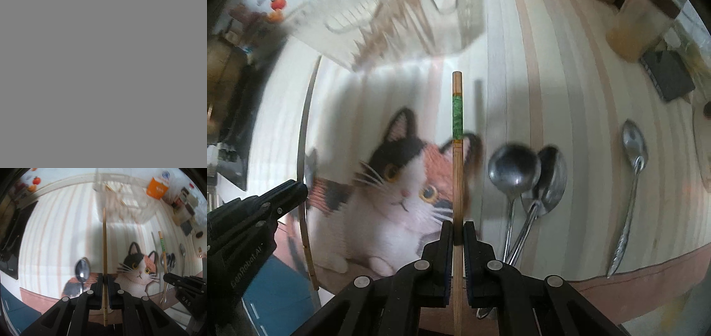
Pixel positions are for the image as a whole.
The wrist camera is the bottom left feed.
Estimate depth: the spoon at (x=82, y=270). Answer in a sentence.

Measured from the camera, the spoon at (x=82, y=270) is 208 mm away.

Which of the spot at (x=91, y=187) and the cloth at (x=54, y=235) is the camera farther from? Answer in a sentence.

Comparing the spot at (x=91, y=187) with the cloth at (x=54, y=235), the object at greater depth is the spot at (x=91, y=187).

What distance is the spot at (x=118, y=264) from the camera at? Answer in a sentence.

The photo places the spot at (x=118, y=264) at a depth of 212 mm.

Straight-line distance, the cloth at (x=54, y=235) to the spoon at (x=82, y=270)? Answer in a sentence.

The 3D distance between the cloth at (x=54, y=235) and the spoon at (x=82, y=270) comes to 148 mm.

